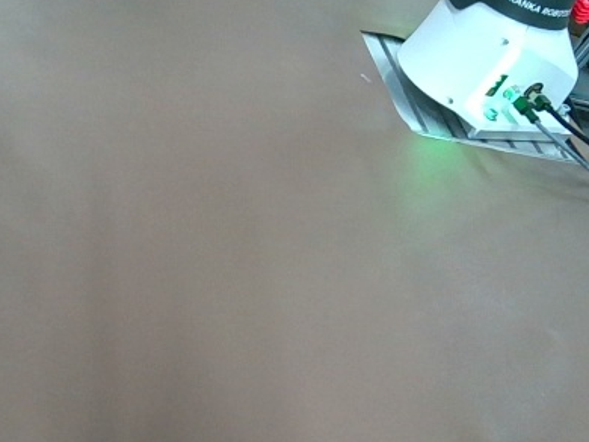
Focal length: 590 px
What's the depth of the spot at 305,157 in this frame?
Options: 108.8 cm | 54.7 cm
54.7 cm

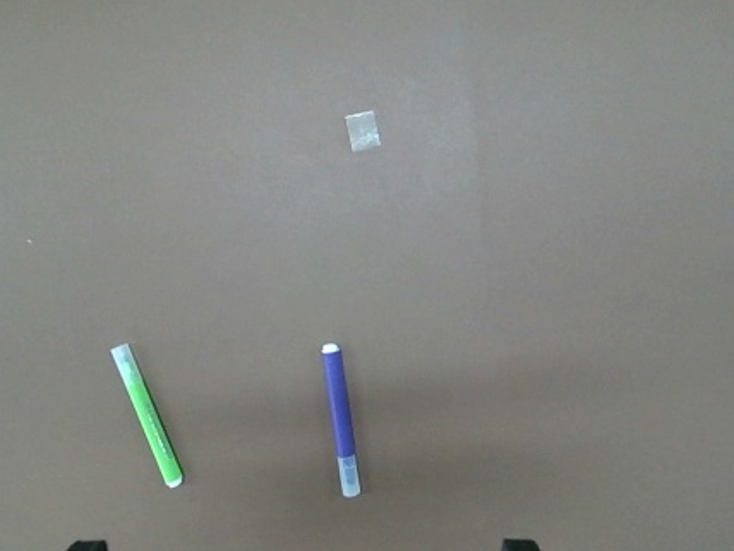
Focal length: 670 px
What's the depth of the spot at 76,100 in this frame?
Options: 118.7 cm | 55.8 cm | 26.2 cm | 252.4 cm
55.8 cm

